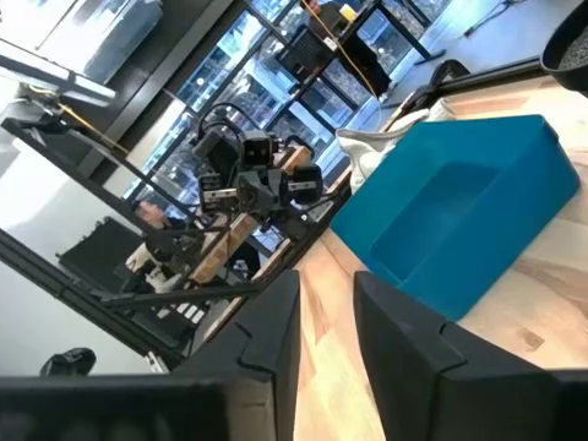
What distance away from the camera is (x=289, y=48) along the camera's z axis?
13.118 ft

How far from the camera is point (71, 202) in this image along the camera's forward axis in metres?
4.457

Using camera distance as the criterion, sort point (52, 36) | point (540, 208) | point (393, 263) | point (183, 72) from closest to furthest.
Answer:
point (540, 208) < point (393, 263) < point (52, 36) < point (183, 72)

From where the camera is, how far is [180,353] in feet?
2.624

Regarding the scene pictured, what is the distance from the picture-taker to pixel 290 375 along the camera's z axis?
80mm

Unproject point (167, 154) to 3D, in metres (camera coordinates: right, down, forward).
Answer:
(-1.400, -0.725, 4.415)

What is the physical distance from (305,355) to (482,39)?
155.74 inches

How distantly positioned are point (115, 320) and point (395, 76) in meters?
4.437

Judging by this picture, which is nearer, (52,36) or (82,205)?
(52,36)

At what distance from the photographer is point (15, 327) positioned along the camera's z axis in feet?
12.348

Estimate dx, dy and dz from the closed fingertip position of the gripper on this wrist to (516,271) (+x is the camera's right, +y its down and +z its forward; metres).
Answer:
(0.164, 0.022, 0.202)

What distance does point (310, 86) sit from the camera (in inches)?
165.44

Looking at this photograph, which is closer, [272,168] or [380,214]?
[380,214]

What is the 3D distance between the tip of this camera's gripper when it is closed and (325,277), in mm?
499

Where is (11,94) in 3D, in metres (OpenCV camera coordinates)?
(-2.465, -1.097, 3.468)

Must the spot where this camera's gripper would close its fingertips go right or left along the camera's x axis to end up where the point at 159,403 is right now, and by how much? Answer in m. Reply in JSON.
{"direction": "left", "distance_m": 0.024}

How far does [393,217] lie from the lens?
20.08 inches

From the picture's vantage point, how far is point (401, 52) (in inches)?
175.11

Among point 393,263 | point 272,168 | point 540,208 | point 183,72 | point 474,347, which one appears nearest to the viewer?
point 474,347

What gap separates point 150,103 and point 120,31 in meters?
0.788

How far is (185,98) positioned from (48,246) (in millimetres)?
2283

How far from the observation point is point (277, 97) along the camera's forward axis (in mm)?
4464

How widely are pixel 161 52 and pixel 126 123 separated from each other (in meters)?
0.881

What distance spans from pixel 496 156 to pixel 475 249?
0.137 meters

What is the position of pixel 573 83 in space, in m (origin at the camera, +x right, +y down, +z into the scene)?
(0.194, -0.094, 0.271)

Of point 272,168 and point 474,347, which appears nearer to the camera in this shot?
point 474,347

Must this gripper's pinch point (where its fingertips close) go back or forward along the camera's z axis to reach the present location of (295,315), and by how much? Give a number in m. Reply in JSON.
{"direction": "back", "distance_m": 0.027}
